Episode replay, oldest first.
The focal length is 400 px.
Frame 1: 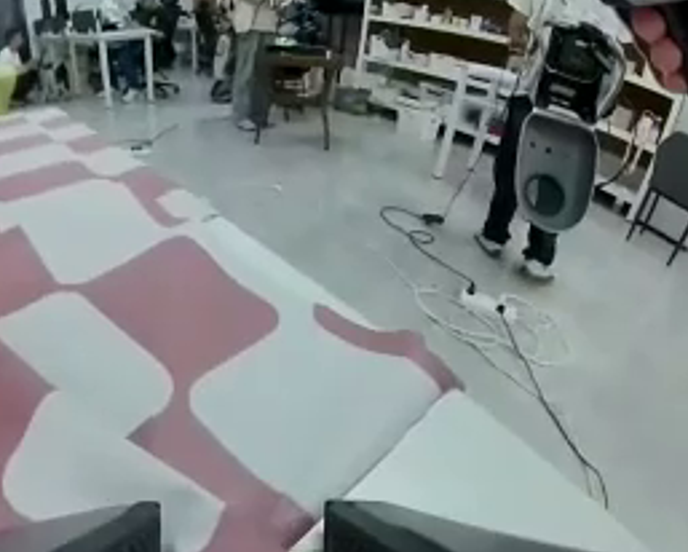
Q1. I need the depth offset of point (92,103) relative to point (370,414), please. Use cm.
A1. 359.7 centimetres

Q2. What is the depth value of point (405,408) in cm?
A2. 14.9 centimetres

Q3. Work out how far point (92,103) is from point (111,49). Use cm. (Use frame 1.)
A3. 63.1 centimetres

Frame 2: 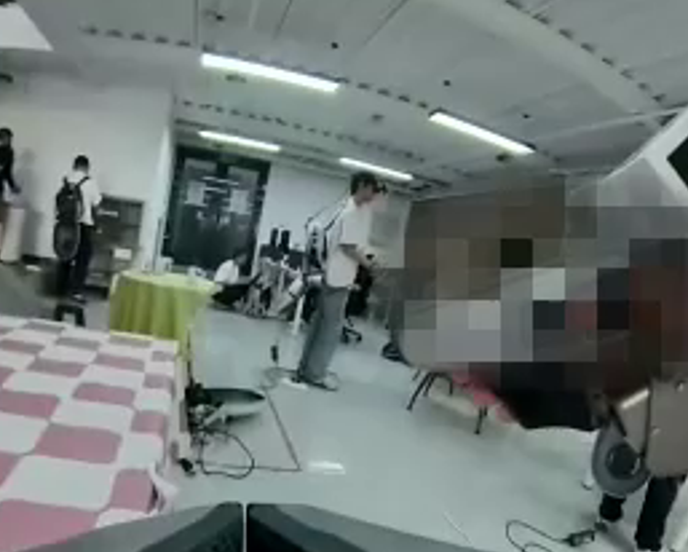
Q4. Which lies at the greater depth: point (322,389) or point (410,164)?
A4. point (410,164)

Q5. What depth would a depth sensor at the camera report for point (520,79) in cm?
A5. 350.7 centimetres

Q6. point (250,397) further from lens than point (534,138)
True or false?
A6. false

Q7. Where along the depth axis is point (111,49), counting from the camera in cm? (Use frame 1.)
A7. 359.8 centimetres

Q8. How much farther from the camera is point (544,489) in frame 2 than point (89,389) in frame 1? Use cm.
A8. 206.5 centimetres

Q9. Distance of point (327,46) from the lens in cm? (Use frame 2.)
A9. 350.4 centimetres

